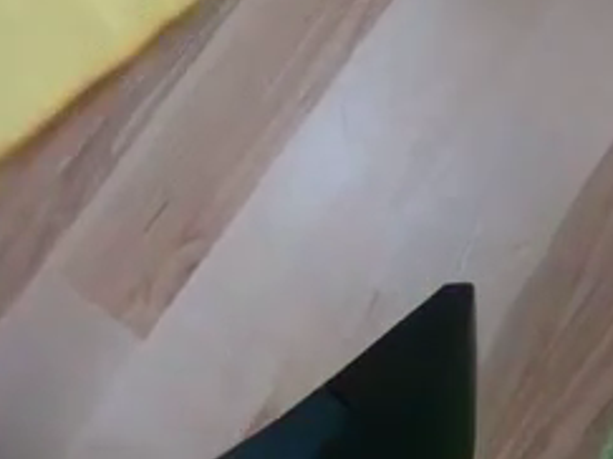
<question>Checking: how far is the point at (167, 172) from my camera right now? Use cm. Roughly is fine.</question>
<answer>28 cm</answer>
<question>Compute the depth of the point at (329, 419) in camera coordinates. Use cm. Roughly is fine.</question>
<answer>7 cm</answer>
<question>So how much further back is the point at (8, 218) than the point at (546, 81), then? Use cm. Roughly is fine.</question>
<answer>4 cm</answer>
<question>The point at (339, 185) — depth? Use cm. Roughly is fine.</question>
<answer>27 cm</answer>
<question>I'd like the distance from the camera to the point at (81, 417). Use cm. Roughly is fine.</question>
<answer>28 cm</answer>
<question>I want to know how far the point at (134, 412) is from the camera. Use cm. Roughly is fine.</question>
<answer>28 cm</answer>
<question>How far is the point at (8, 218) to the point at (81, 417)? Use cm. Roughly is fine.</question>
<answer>7 cm</answer>
